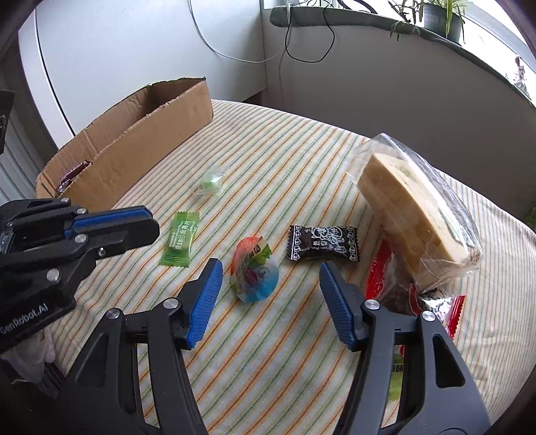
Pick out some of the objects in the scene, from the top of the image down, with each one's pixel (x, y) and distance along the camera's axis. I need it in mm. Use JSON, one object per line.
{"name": "cardboard box", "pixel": [122, 144], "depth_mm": 158}
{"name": "plastic-wrapped bread", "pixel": [423, 220], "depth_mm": 89}
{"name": "green candy packet", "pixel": [185, 225], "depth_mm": 161}
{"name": "black candy packet", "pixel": [333, 243], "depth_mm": 135}
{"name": "red snack packet", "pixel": [389, 282], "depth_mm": 103}

